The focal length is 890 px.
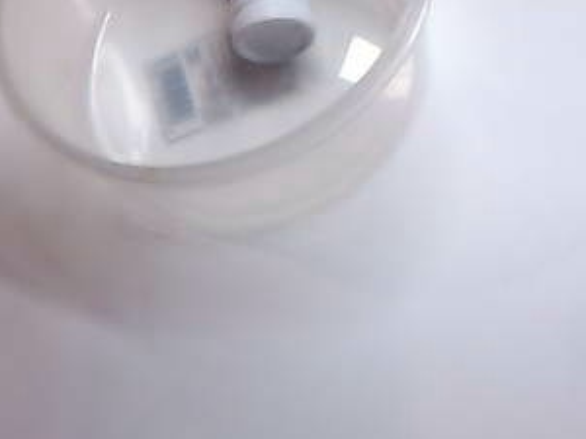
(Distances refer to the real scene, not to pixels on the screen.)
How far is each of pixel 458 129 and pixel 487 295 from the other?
0.205 feet

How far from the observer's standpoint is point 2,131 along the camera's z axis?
0.367 m

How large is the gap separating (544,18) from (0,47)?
0.199 meters

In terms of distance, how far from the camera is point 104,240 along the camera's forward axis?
342 mm

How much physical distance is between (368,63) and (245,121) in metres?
0.053

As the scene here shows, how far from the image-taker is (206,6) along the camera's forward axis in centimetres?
36.8

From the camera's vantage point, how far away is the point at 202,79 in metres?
0.357

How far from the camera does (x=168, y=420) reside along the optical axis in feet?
1.032

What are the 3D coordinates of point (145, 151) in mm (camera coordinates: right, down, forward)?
(-59, -27, 351)

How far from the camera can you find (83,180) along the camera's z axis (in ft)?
1.157

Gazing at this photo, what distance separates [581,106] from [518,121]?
0.022 meters

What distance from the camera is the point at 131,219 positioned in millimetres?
342

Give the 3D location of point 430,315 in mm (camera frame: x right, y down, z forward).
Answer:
(47, 32, 310)

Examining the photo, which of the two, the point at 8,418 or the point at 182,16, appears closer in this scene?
the point at 8,418

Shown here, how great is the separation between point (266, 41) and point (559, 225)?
124mm

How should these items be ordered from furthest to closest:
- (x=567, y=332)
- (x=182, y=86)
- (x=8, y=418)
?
(x=182, y=86), (x=8, y=418), (x=567, y=332)

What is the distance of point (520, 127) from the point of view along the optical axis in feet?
1.069

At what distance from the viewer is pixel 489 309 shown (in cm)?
30.7

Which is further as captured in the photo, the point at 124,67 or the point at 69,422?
the point at 124,67

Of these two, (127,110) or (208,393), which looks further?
(127,110)

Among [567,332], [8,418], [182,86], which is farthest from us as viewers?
[182,86]

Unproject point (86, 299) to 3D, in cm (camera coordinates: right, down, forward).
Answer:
(-7.8, 3.0, 33.5)

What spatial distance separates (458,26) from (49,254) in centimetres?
18.2
